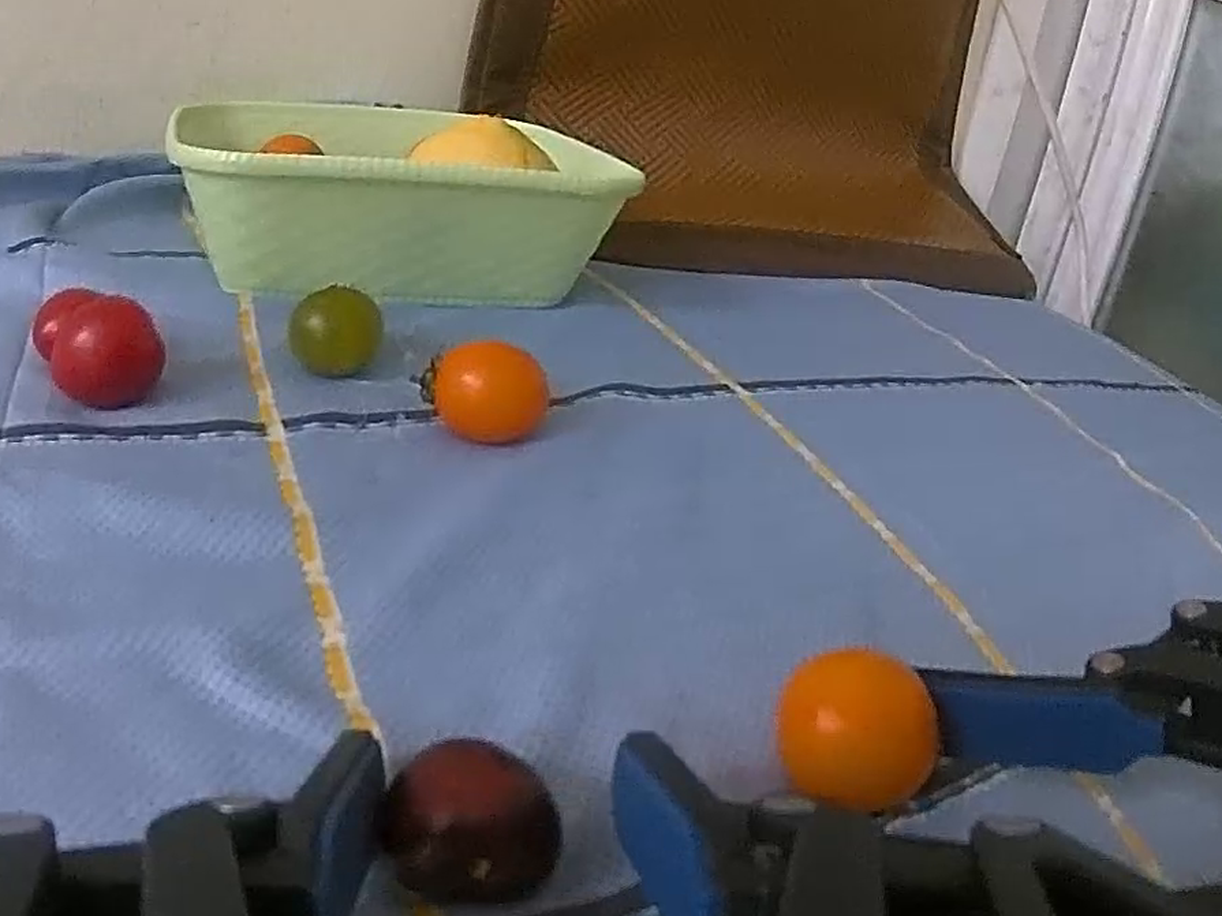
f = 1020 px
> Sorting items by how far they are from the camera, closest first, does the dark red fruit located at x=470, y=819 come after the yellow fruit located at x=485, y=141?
no
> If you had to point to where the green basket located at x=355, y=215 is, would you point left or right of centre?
left
